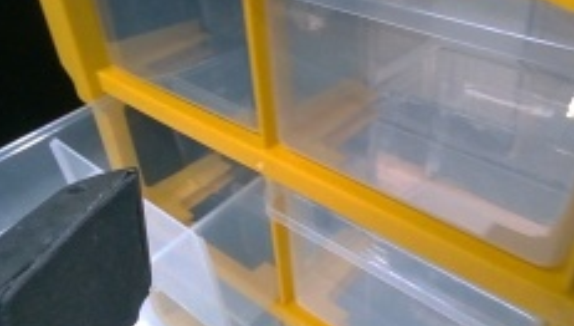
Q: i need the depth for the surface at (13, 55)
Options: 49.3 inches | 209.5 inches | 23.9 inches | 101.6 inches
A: 49.3 inches
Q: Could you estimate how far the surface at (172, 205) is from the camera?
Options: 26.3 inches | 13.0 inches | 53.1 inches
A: 13.0 inches
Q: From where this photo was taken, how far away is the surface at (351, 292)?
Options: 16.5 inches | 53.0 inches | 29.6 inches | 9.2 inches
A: 9.2 inches
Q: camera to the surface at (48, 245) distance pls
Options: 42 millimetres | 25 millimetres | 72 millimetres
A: 72 millimetres
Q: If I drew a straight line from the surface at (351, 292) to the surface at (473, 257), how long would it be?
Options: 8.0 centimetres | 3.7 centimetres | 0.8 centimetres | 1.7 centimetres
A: 8.0 centimetres
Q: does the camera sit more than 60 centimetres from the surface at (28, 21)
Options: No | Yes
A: Yes
